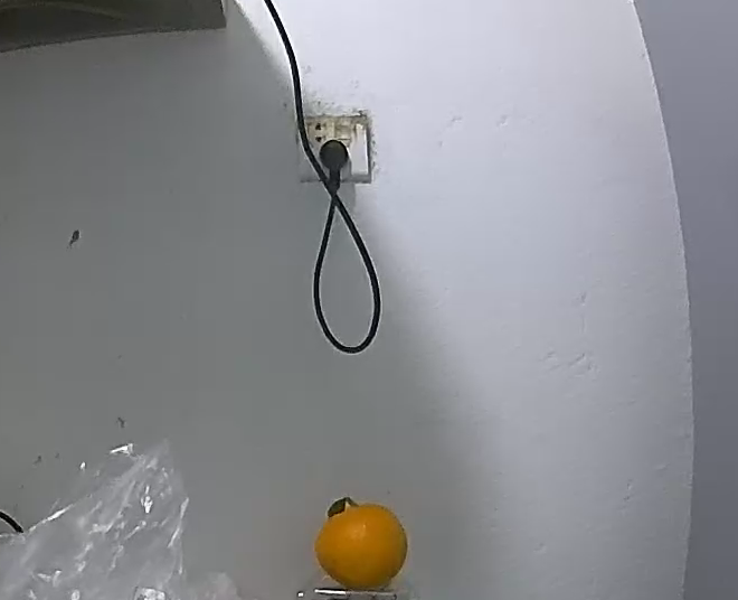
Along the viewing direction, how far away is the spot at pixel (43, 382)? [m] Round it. 0.78
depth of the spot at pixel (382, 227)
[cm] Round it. 86
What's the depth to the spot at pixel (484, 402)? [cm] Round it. 84
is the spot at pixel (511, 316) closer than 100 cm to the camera Yes
